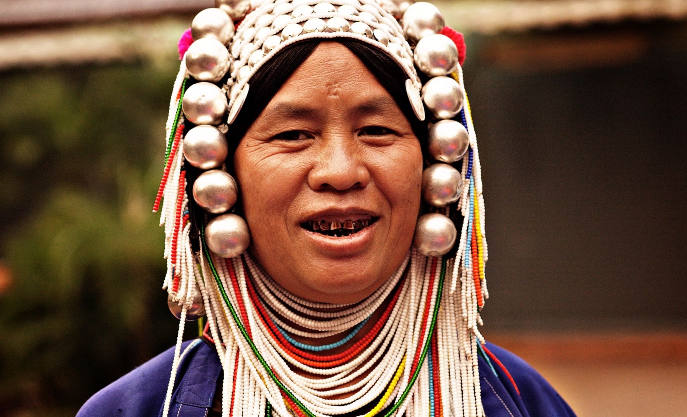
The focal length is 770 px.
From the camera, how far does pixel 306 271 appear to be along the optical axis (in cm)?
188

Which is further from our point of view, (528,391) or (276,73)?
(528,391)

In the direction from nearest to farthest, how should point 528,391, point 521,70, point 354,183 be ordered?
point 354,183 < point 528,391 < point 521,70

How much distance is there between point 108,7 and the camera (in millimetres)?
6395

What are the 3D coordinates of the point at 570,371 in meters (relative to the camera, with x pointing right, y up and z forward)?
(2.00, -1.43, 6.79)

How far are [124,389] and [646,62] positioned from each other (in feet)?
21.5

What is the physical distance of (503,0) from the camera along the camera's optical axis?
6.33m

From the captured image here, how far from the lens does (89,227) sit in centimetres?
518

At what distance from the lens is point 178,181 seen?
1971 mm

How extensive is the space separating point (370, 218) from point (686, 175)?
252 inches

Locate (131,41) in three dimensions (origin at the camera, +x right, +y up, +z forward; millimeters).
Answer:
(-1661, 1303, 6031)

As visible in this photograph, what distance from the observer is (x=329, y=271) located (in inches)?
73.3

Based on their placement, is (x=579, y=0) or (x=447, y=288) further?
(x=579, y=0)

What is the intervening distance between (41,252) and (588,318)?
16.4ft

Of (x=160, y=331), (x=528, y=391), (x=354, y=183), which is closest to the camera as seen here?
(x=354, y=183)

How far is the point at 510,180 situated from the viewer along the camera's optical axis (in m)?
7.57

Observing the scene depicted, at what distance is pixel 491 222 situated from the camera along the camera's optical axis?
751 cm

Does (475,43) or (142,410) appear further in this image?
(475,43)

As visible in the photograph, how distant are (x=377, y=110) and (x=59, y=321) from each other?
380 cm

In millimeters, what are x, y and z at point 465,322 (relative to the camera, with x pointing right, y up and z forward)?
(327, -304, 2064)

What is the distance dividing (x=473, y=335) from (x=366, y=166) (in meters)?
0.55

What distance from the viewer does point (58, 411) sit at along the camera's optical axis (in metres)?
5.20

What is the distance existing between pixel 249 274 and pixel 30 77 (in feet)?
16.3
